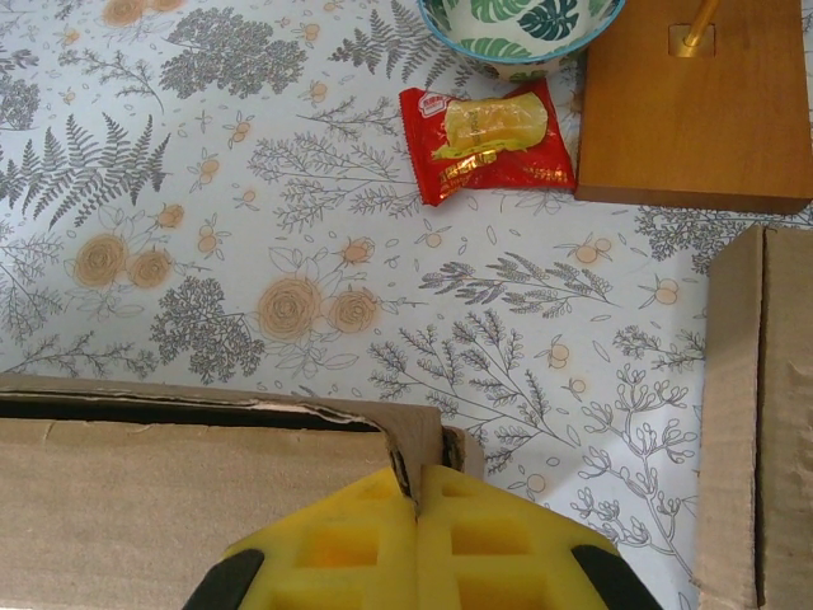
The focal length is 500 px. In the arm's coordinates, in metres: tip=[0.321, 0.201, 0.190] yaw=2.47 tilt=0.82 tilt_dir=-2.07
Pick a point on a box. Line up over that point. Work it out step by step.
Box: at (755, 521)
Going straight down, the gripper lands at: (474, 493)
Offset right in the picture ≈ 0.109 m
Offset up in the picture ≈ -0.013 m
Picture right, in the arm's axes = (cos(yaw), sin(yaw)) = (cos(2.47), sin(2.47)) = (-0.783, 0.622)
Picture up, in the arm's axes = (-sin(yaw), cos(yaw)) = (-0.622, -0.783)
Move = offset right × picture right + offset up × picture up = 0.109 × (-0.783, 0.622) + (-0.013) × (-0.622, -0.783) = (-0.077, 0.078) m
New position = tip + move = (0.321, 0.201) + (-0.077, 0.078) = (0.244, 0.279) m
Length of the move = √((-0.077)² + 0.078²) = 0.110 m
Lined up to begin with (within 0.02 m)? 0.110 ≥ 0.02, so no
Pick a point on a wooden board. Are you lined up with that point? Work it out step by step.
Wooden board: at (695, 132)
Going straight down, the gripper lands at: (474, 493)
Offset right in the picture ≈ 0.138 m
Offset up in the picture ≈ 0.188 m
Picture right, in the arm's axes = (cos(yaw), sin(yaw)) = (cos(2.47), sin(2.47)) = (-0.783, 0.622)
Picture up, in the arm's axes = (-sin(yaw), cos(yaw)) = (-0.622, -0.783)
Move = offset right × picture right + offset up × picture up = 0.138 × (-0.783, 0.622) + 0.188 × (-0.622, -0.783) = (-0.225, -0.061) m
New position = tip + move = (0.321, 0.201) + (-0.225, -0.061) = (0.096, 0.140) m
Length of the move = √((-0.225)² + (-0.061)²) = 0.233 m
Lined up (within 0.02 m)? 0.233 ≥ 0.02, so no
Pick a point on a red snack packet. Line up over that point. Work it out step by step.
Red snack packet: at (543, 165)
Going straight down, the gripper lands at: (474, 493)
Offset right in the picture ≈ 0.052 m
Offset up in the picture ≈ 0.177 m
Picture right, in the arm's axes = (cos(yaw), sin(yaw)) = (cos(2.47), sin(2.47)) = (-0.783, 0.622)
Picture up, in the arm's axes = (-sin(yaw), cos(yaw)) = (-0.622, -0.783)
Move = offset right × picture right + offset up × picture up = 0.052 × (-0.783, 0.622) + 0.177 × (-0.622, -0.783) = (-0.151, -0.106) m
New position = tip + move = (0.321, 0.201) + (-0.151, -0.106) = (0.170, 0.095) m
Length of the move = √((-0.151)² + (-0.106)²) = 0.184 m
Lined up to begin with (within 0.02 m)? 0.184 ≥ 0.02, so no
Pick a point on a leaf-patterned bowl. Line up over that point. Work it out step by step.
Leaf-patterned bowl: at (517, 41)
Going straight down, the gripper lands at: (474, 493)
Offset right in the picture ≈ 0.048 m
Offset up in the picture ≈ 0.279 m
Picture right, in the arm's axes = (cos(yaw), sin(yaw)) = (cos(2.47), sin(2.47)) = (-0.783, 0.622)
Picture up, in the arm's axes = (-sin(yaw), cos(yaw)) = (-0.622, -0.783)
Move = offset right × picture right + offset up × picture up = 0.048 × (-0.783, 0.622) + 0.279 × (-0.622, -0.783) = (-0.211, -0.189) m
New position = tip + move = (0.321, 0.201) + (-0.211, -0.189) = (0.110, 0.012) m
Length of the move = √((-0.211)² + (-0.189)²) = 0.283 m
Lined up to begin with (within 0.02 m)? 0.283 ≥ 0.02, so no
